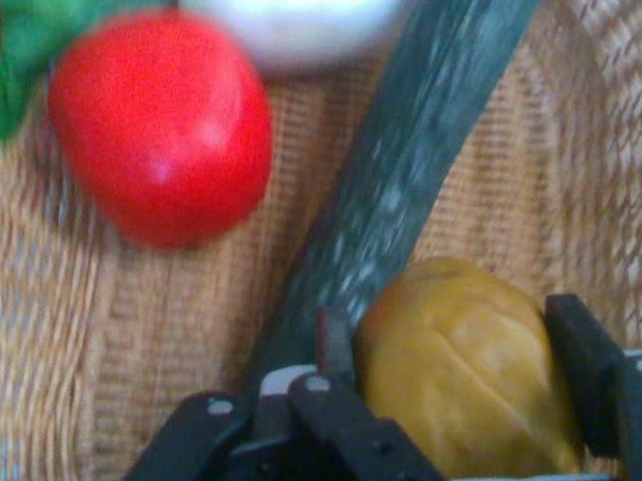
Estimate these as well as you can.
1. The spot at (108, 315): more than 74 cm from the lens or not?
no
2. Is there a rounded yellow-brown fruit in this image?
yes
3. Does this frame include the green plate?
no
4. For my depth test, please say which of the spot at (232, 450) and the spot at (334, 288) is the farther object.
the spot at (334, 288)
